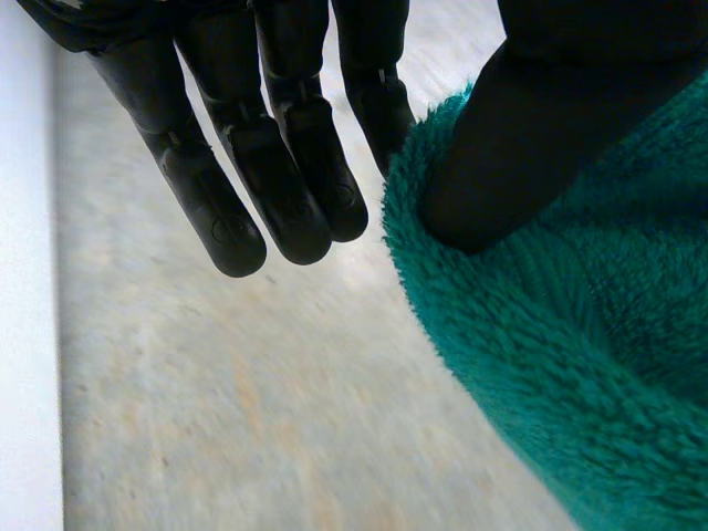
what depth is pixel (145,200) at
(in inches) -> Estimated at 28in.
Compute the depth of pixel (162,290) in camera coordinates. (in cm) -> It's roughly 62cm from the lens.
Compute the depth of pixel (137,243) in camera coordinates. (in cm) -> The camera is 67cm from pixel (137,243).
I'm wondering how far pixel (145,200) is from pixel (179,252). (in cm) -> I'd say 14cm.
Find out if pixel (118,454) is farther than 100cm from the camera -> no
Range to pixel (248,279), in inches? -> It's roughly 24in from the lens.
